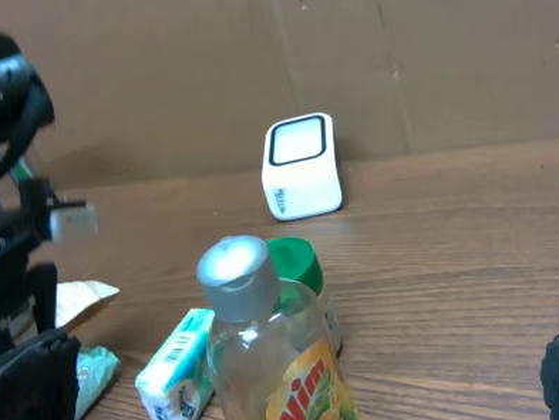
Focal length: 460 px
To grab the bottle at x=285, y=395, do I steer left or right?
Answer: Looks like left.
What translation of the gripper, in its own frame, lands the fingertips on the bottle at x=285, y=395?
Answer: It's 17 millimetres to the left, 92 millimetres down and 70 millimetres forward in the gripper's frame.
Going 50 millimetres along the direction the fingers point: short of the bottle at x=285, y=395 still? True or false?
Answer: true
